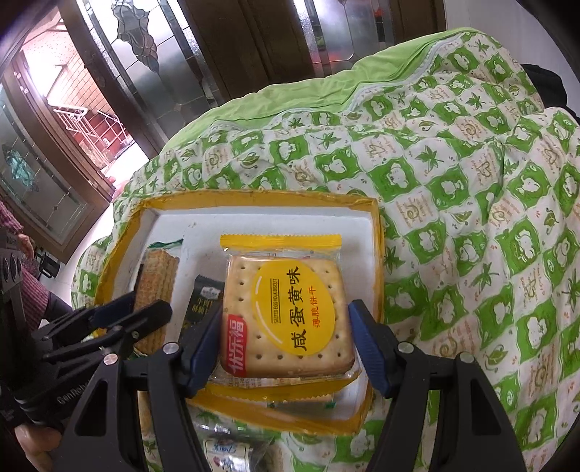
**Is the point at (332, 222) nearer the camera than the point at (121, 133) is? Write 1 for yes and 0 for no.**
1

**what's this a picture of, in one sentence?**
a gripper is holding up a pack of round biscuits above a tray of snack packets on a leafy green and white cloth.

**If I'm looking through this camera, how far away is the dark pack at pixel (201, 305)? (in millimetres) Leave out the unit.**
197

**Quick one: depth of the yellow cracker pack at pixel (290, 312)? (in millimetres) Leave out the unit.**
105

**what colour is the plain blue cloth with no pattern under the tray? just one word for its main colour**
green

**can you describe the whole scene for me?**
a black gripper with blue-grey pads is holding a clear pack of round biscuits with a yellow label over a white tray with a yellowish-brown rim. the tray has a few other packets in it and sits on a green and white leafy cloth. behind it there are dark-framed glass panes, with a brick wall showing at the upper left.

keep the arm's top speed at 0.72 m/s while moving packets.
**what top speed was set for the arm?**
the arm's top speed was set at 0.72 m/s.

